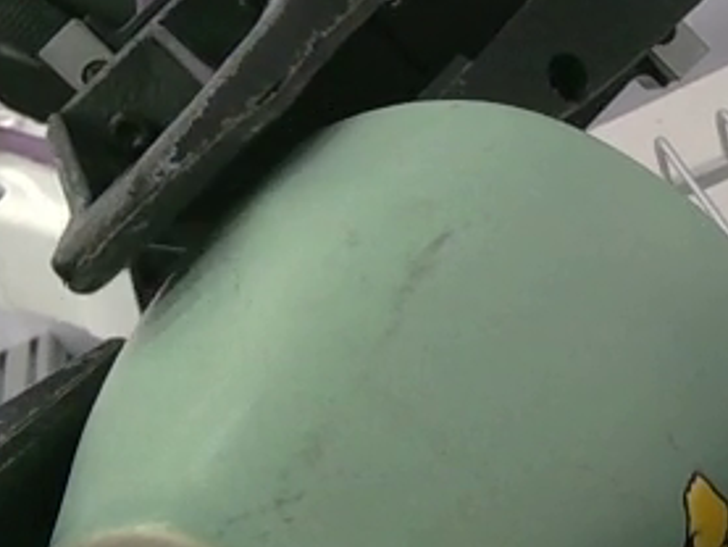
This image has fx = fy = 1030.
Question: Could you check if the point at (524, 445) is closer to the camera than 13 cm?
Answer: yes

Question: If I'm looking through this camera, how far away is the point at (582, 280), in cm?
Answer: The point at (582, 280) sits about 10.2 cm away.

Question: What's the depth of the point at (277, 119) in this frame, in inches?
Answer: The point at (277, 119) sits about 5.0 in away.

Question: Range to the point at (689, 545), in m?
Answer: Maybe 0.094 m.

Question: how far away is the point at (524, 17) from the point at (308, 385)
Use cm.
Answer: Close to 8.3 cm.

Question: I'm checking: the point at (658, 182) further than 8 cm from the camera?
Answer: yes

